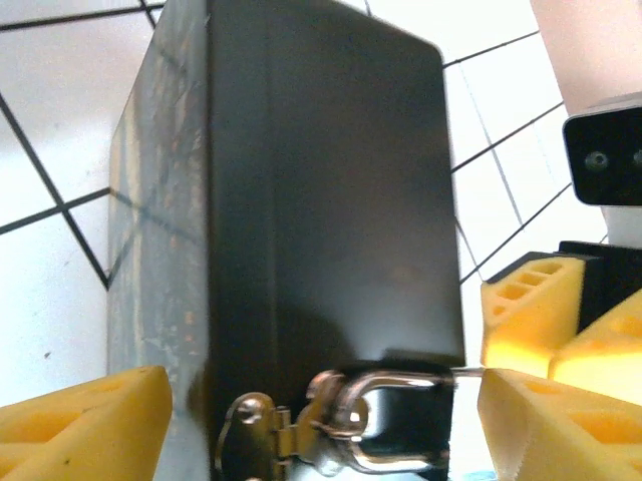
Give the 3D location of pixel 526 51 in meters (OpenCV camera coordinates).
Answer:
(0.264, -0.244, 0.501)

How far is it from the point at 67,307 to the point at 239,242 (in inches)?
7.00

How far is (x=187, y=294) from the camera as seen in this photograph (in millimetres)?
99

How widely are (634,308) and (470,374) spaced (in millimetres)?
60

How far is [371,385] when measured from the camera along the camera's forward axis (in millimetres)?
97

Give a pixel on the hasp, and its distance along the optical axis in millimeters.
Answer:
(263, 432), 87 millimeters

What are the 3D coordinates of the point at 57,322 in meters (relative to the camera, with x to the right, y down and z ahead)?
(-0.143, 0.043, 0.214)

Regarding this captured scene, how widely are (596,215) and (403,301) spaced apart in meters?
0.58

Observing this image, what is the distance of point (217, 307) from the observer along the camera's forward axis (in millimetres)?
87

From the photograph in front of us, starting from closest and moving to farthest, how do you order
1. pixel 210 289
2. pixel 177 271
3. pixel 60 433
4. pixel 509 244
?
pixel 60 433 → pixel 210 289 → pixel 177 271 → pixel 509 244

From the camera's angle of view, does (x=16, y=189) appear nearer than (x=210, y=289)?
No

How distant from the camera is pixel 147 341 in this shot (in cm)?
13.4

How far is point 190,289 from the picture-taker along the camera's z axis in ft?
0.32

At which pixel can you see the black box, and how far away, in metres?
(331, 200), 0.104 metres

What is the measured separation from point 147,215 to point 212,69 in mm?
69

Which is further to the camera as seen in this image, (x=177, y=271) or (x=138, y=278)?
(x=138, y=278)

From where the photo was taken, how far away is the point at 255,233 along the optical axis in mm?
93

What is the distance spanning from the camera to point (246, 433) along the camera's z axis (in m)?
0.09

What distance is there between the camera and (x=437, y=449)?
10.8 cm
